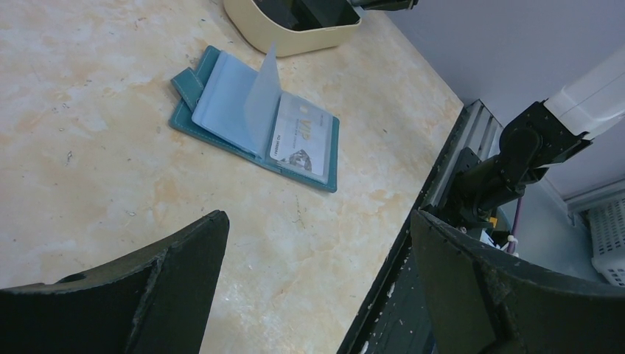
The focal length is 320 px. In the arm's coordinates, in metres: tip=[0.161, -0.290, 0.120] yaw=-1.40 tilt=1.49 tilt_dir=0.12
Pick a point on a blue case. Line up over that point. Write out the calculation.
Blue case: pixel (189, 81)
Where the gripper would land: (236, 279)
Offset right in the image: about -0.071 m
Offset up in the image: about 0.146 m
Image right, in the arm's axes = (cos(yaw), sin(yaw)) = (cos(-1.40), sin(-1.40)) = (0.170, -0.985)
Image up, in the arm's axes = (-sin(yaw), cos(yaw)) = (0.985, 0.170)
Move = offset right * image right + offset up * image up = -0.071 * (0.170, -0.985) + 0.146 * (0.985, 0.170) = (0.132, 0.095) m
Target = tip + move = (0.161, -0.290) + (0.132, 0.095) = (0.293, -0.195) m
Length of the move = sqrt(0.132^2 + 0.095^2) = 0.163 m
Lined up already (within 0.02 m)? 0.163 >= 0.02, so no
